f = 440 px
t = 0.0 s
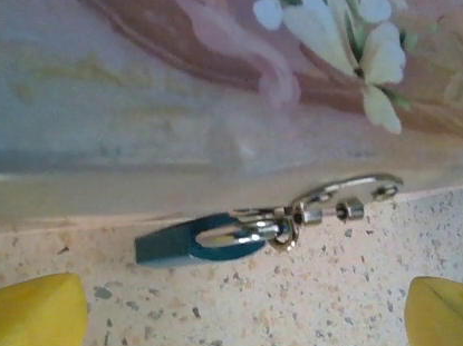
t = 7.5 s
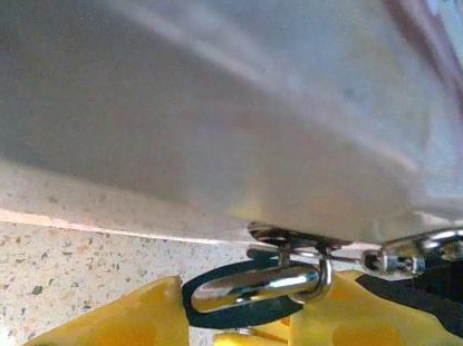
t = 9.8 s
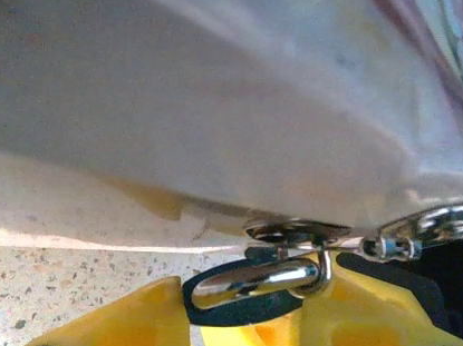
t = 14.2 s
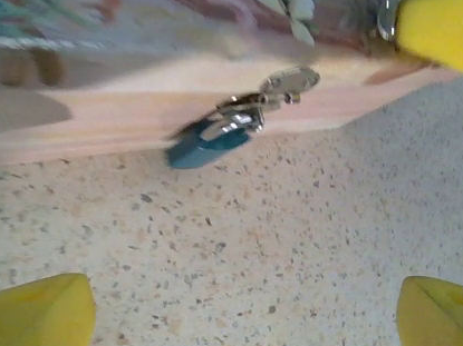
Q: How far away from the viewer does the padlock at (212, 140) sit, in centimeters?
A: roughly 15.1 centimeters
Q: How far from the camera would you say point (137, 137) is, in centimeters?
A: roughly 15.8 centimeters
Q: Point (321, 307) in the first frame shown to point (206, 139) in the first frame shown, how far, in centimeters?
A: roughly 12.6 centimeters
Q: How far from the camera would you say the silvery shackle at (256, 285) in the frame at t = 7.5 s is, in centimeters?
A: roughly 7.2 centimeters
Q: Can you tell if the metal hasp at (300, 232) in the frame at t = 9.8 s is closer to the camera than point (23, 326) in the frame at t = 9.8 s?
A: yes
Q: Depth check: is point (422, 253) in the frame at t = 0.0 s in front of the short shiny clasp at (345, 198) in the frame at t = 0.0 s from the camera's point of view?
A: no
